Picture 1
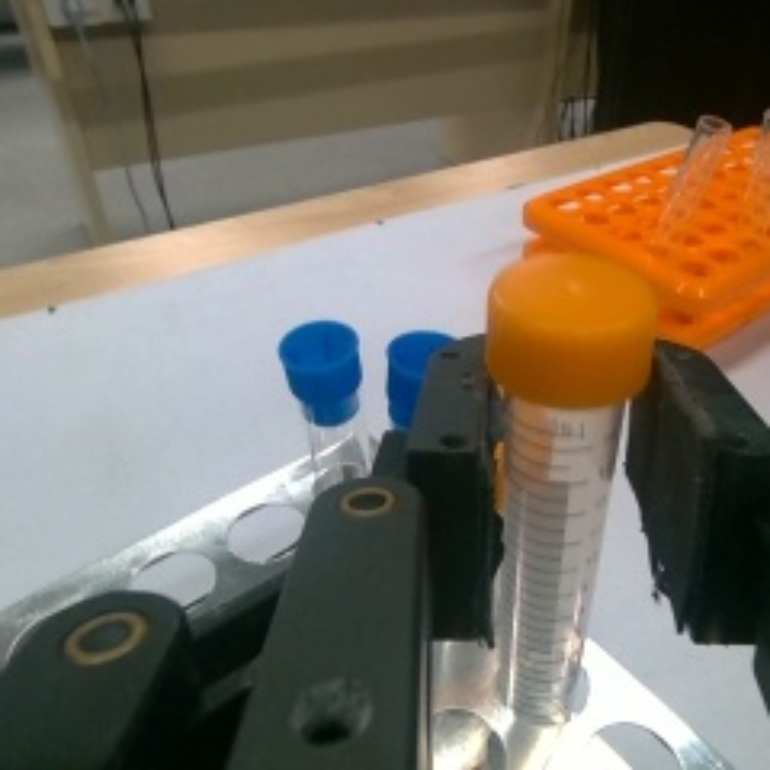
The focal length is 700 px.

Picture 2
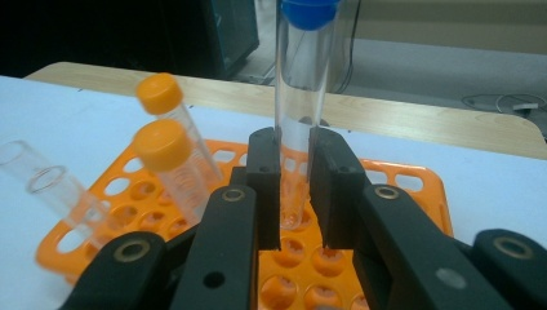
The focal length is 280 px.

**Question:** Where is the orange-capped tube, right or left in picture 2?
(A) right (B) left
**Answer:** B

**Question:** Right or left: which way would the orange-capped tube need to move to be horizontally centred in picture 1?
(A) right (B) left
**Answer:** B

